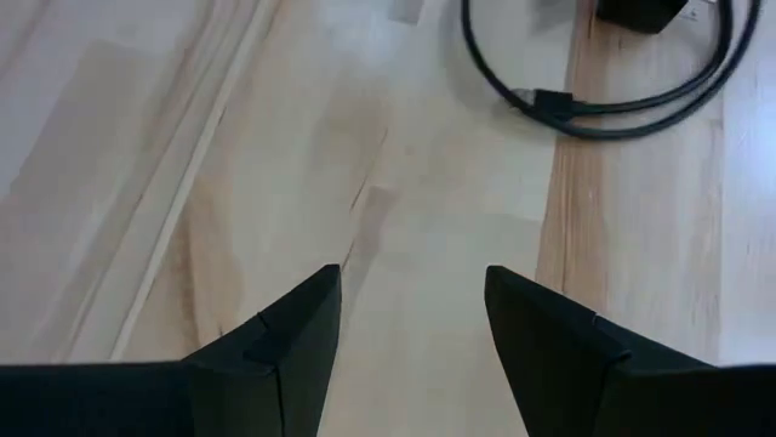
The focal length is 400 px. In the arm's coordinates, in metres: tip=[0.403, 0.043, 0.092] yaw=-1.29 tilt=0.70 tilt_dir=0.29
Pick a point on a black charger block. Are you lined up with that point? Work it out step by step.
Black charger block: pixel (634, 18)
Where the gripper would land if lowered straight down: (408, 315)
Error right in the image ≈ 0.139 m
Error up in the image ≈ 0.173 m
Image right, in the arm's axes = (cos(yaw), sin(yaw)) = (cos(-1.29), sin(-1.29)) = (0.277, -0.961)
Image up, in the arm's axes = (-sin(yaw), cos(yaw)) = (0.961, 0.277)
Move = error right · image right + error up · image up = 0.139 · (0.277, -0.961) + 0.173 · (0.961, 0.277) = (0.205, -0.086) m
New position = tip + move = (0.403, 0.043) + (0.205, -0.086) = (0.608, -0.043) m
Length of the move = √(0.205² + (-0.086)²) = 0.222 m
Lined up (within 0.02 m)? 0.222 ≥ 0.02, so no
